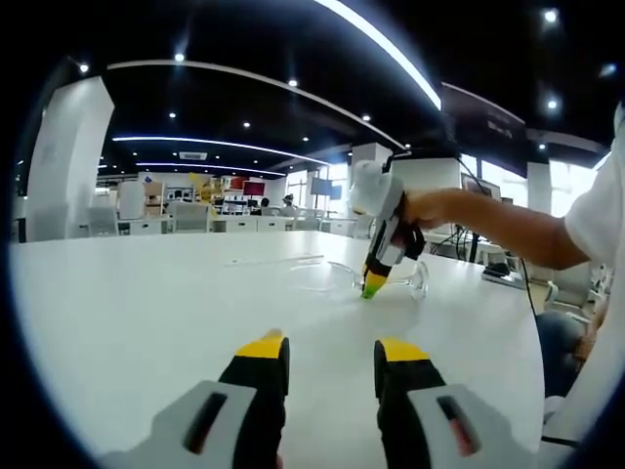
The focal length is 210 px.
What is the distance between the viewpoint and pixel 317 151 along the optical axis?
4.875m

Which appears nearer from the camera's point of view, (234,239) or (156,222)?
(234,239)

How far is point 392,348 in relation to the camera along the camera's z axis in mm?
92

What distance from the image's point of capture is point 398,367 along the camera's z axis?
7.6 centimetres

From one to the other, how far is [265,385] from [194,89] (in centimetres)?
374.6

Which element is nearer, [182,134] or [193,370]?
[193,370]

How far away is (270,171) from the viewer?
5168 mm

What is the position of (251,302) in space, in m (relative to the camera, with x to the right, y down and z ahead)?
(-0.113, 0.094, 0.288)

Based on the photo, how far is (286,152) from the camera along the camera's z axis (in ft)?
15.643

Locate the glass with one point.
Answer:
(336,277)

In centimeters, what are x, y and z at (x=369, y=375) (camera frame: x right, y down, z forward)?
(4.0, 12.3, 15.6)

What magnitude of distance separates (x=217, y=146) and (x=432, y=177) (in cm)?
514.3

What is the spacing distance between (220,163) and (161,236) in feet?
17.038

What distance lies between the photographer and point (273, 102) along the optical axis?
2.832m

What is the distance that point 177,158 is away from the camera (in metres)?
4.345

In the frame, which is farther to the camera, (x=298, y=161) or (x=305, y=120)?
(x=298, y=161)

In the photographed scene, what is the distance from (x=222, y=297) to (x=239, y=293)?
0.032 m

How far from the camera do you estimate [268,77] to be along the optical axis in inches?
80.91
